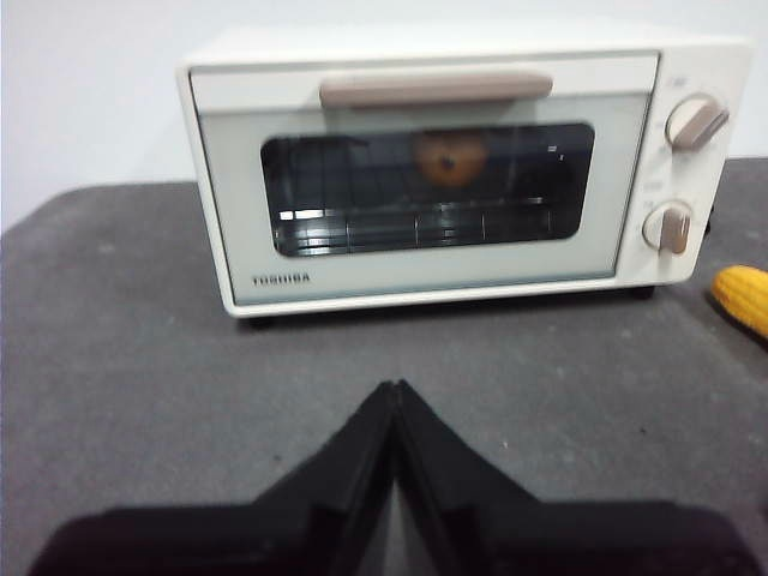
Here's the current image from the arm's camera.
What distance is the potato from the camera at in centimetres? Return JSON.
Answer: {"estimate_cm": 36.2}
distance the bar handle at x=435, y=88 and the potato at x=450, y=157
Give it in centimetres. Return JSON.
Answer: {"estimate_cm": 5.8}
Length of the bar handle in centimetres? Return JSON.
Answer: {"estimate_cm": 13.5}
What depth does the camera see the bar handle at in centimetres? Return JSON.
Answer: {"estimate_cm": 31.3}
